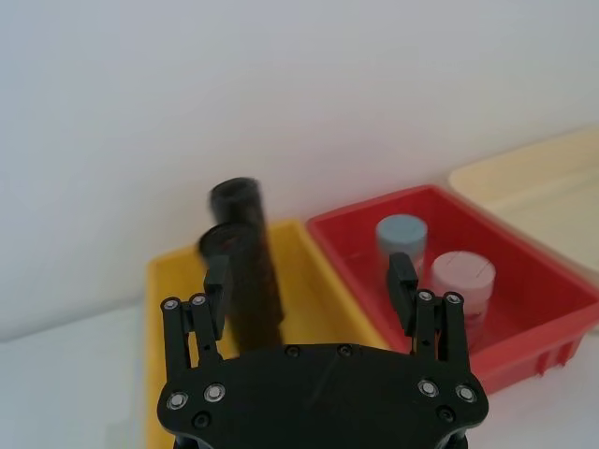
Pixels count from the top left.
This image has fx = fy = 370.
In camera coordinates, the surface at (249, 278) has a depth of 25.4 centimeters.
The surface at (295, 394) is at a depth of 10.5 centimeters.
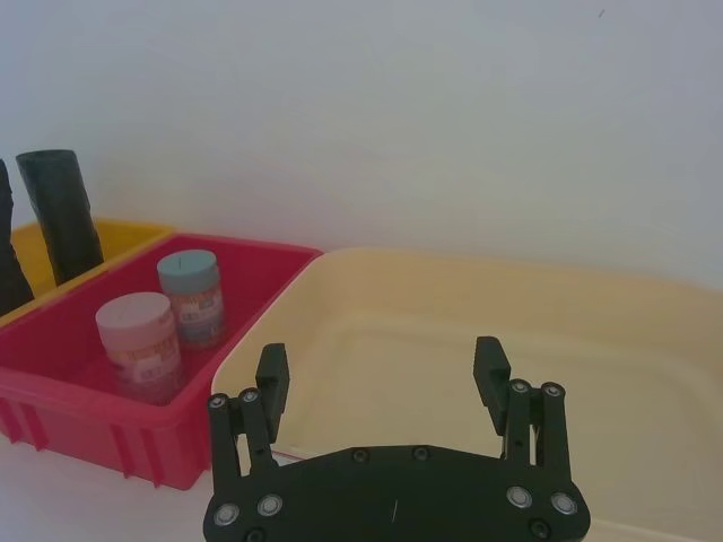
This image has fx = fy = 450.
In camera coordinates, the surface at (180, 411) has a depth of 24.5 centimeters.
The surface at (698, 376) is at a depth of 34.3 centimeters.
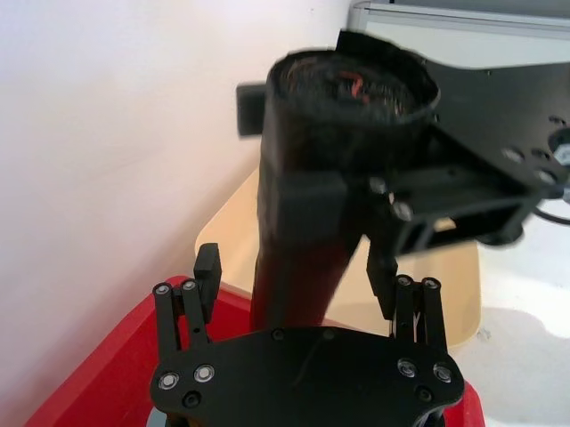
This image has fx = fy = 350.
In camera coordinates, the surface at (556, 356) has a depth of 32.4 centimeters.
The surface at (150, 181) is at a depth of 28.9 centimeters.
